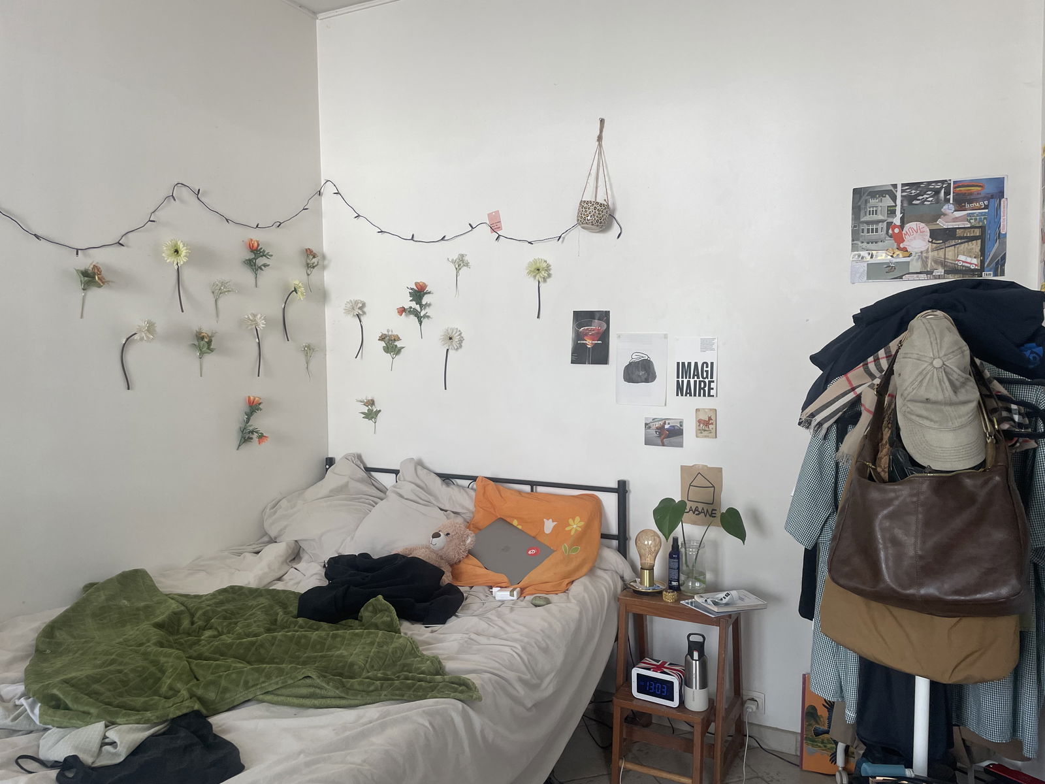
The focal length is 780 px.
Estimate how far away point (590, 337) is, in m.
2.96
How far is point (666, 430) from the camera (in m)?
2.85
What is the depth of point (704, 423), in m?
2.76
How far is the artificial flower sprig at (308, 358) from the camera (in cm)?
338.9
